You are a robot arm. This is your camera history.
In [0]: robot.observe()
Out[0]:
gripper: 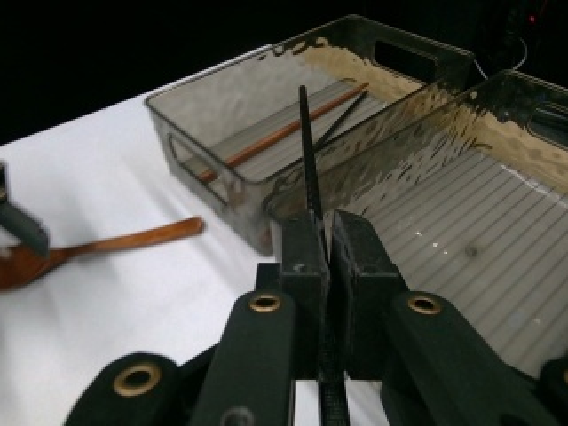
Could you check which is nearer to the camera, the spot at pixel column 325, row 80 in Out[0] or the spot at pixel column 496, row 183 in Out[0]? Looks like the spot at pixel column 496, row 183 in Out[0].
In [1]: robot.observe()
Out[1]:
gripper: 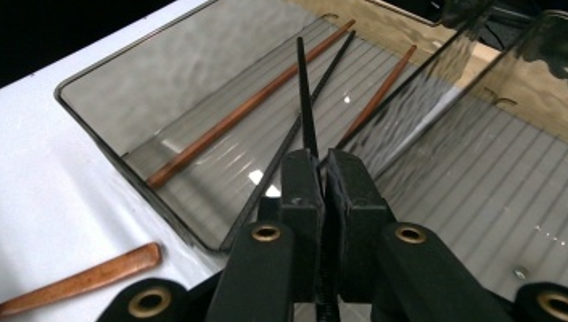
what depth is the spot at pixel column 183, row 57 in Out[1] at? Somewhere near 25.9 centimetres.
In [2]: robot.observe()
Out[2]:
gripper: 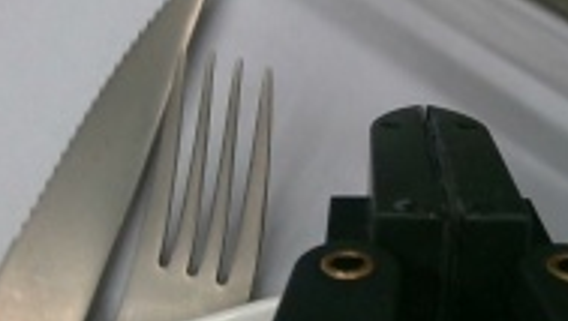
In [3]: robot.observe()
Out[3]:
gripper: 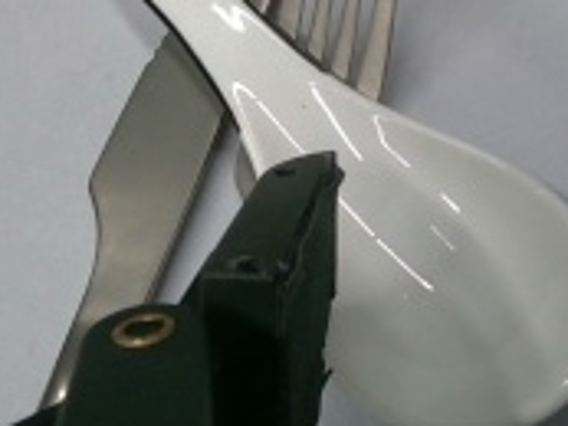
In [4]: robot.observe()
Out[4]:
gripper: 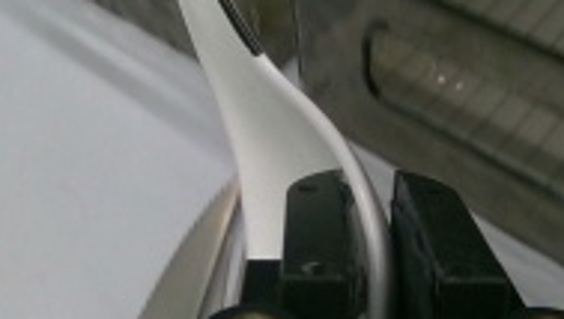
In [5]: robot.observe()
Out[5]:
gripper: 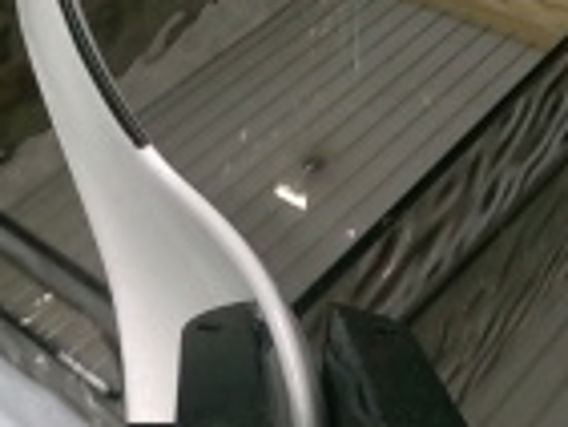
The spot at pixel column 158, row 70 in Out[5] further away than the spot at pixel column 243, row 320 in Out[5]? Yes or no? yes
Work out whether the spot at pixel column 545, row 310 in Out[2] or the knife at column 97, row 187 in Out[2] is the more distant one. Farther: the knife at column 97, row 187 in Out[2]
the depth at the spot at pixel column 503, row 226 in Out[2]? Roughly 7.1 centimetres.
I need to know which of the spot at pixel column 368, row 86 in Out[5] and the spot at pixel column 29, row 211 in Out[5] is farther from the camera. It would be the spot at pixel column 368, row 86 in Out[5].
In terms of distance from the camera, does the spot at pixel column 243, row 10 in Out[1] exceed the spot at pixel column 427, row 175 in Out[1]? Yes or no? yes
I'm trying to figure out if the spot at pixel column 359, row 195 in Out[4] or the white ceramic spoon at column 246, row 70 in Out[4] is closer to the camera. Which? The spot at pixel column 359, row 195 in Out[4] is closer to the camera.
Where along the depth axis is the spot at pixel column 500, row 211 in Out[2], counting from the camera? The depth is 7.1 centimetres.
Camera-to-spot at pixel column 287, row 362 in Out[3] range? Estimated at 7.0 centimetres.
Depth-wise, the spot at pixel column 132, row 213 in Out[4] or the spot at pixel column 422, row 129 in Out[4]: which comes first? the spot at pixel column 422, row 129 in Out[4]
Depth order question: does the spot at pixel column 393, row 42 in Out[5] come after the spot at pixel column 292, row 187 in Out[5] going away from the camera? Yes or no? yes
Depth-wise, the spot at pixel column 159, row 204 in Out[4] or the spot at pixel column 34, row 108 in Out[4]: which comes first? The spot at pixel column 159, row 204 in Out[4] is closer to the camera.
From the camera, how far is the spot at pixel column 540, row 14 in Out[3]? Roughly 13.0 centimetres.
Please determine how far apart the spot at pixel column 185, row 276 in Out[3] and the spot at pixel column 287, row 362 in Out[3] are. Somewhere around 6.3 centimetres.
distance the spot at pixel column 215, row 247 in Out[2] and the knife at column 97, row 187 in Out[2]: They're about 2.6 centimetres apart.
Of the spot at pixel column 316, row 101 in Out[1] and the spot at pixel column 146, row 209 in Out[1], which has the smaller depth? Should be the spot at pixel column 146, row 209 in Out[1].
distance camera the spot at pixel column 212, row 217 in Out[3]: 13.3 centimetres from the camera.
